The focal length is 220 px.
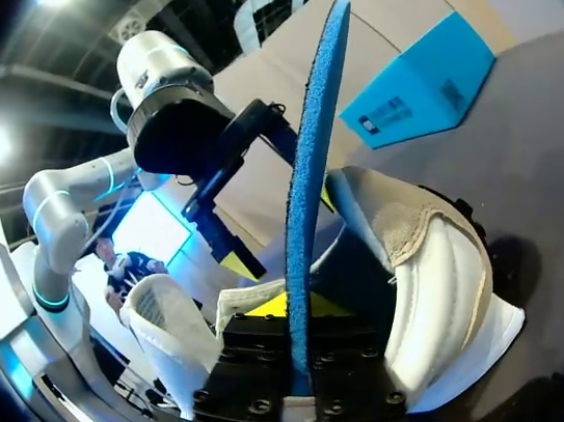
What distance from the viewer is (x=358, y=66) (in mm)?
1457

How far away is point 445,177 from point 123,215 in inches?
92.11

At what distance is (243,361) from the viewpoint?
66 millimetres

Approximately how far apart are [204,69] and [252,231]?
1768 mm

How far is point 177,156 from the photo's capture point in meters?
0.158

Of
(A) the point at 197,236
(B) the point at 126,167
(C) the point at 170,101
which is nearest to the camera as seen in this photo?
(C) the point at 170,101

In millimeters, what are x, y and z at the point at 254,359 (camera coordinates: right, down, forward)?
(-11, 54, 67)

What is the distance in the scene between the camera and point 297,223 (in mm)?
75

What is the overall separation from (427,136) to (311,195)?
0.373 meters

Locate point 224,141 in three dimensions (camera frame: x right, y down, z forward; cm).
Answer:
(-4.8, -5.7, 17.1)

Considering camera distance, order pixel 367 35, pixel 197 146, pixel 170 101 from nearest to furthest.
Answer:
pixel 170 101, pixel 197 146, pixel 367 35

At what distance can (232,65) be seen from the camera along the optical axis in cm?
150.6

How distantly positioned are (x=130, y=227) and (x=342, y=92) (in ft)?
7.524

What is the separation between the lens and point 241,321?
8.4 cm

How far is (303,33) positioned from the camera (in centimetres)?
142.7

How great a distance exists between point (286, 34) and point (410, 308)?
6.928 feet

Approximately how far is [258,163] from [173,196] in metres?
0.927

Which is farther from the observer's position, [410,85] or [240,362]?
[410,85]

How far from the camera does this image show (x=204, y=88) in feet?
0.661

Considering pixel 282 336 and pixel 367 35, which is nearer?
pixel 282 336

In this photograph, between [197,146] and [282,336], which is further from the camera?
[197,146]

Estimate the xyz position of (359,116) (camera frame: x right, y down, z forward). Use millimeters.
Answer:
(188, -235, 481)

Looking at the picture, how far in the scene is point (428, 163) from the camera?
10.17 inches
